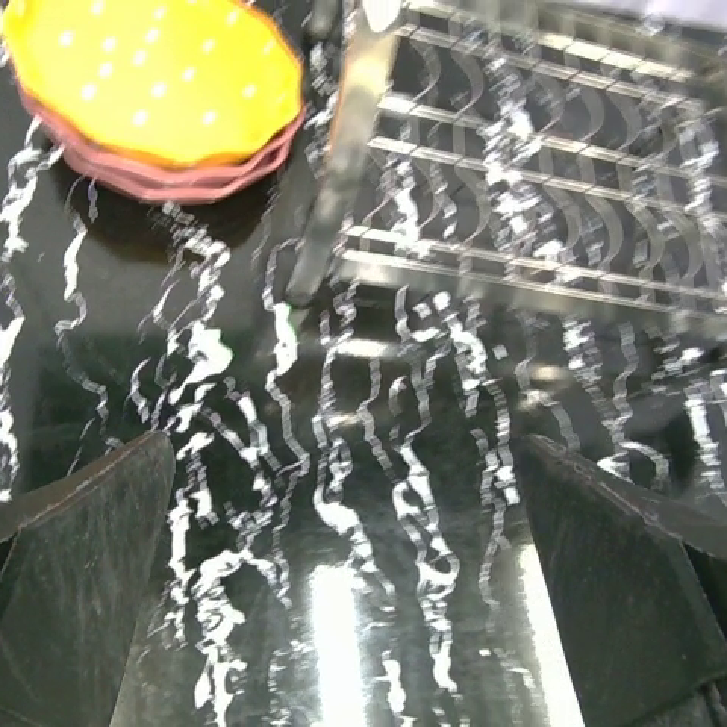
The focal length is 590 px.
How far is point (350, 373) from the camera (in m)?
0.42
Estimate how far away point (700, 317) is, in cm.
43.1
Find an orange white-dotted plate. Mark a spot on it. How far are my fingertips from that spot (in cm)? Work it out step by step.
Where the fingertips would meet: at (349, 445), depth ≈ 14.9 cm
Orange white-dotted plate: at (167, 82), depth ≈ 41.1 cm
Ahead = object depth - fingertip depth = 41.1 - 14.9 = 26.2 cm
Right of the fingertips ≈ -13.1 cm
Down from the fingertips ≈ -22.1 cm
Total distance = √(ahead² + right² + down²) = √(26.2² + (-13.1)² + (-22.1)²) = 36.7 cm
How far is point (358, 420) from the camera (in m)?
0.41
